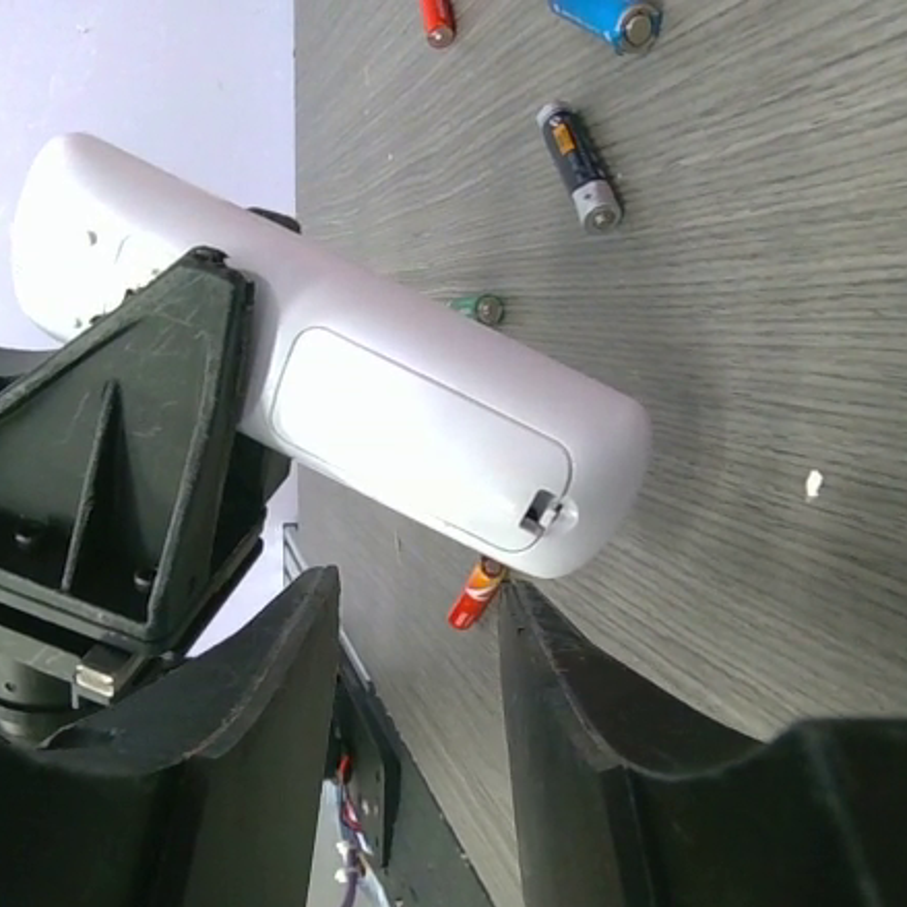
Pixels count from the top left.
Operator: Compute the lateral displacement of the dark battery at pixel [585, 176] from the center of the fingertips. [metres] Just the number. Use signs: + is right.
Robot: 0.040
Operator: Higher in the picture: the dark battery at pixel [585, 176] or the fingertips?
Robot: the dark battery at pixel [585, 176]
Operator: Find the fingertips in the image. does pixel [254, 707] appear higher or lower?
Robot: lower
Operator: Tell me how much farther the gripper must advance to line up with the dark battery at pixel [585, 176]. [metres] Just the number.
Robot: 0.105
